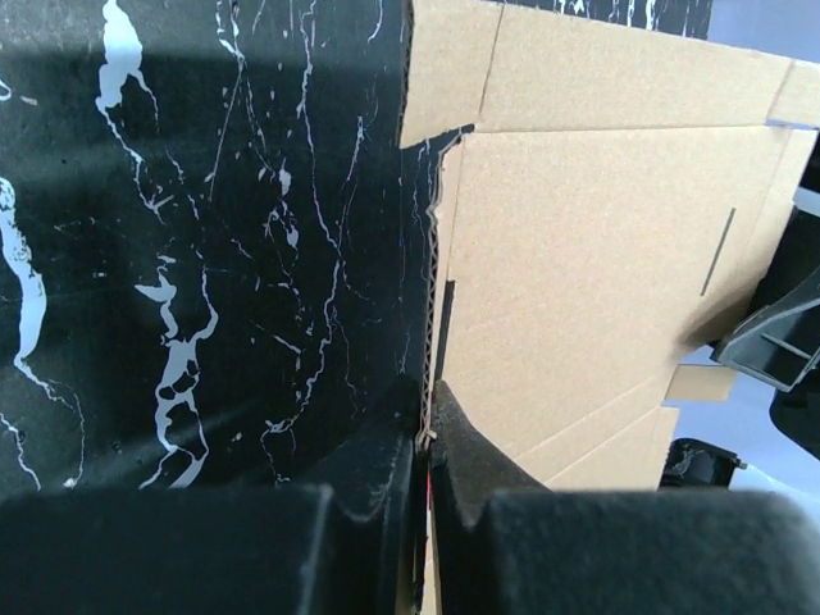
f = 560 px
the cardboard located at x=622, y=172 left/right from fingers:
2.8 inches to the right
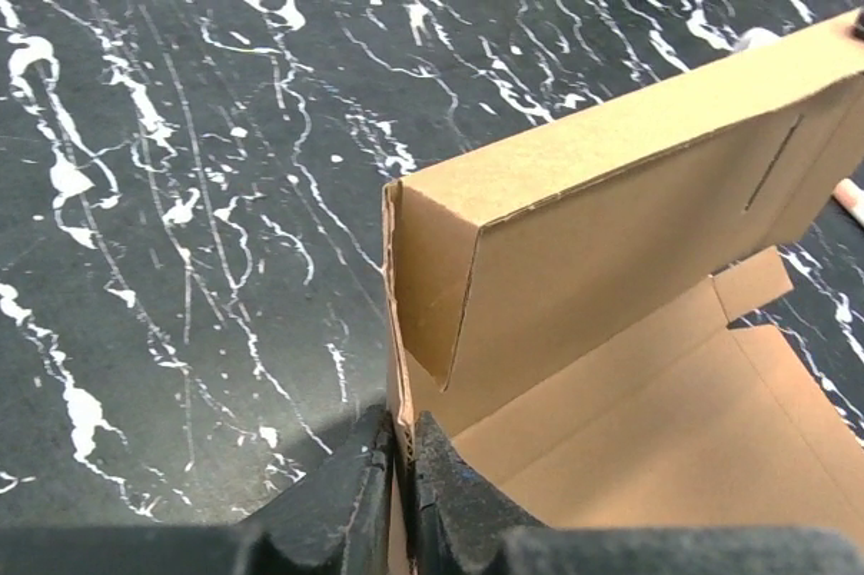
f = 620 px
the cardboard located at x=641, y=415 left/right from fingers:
4.4 inches to the right
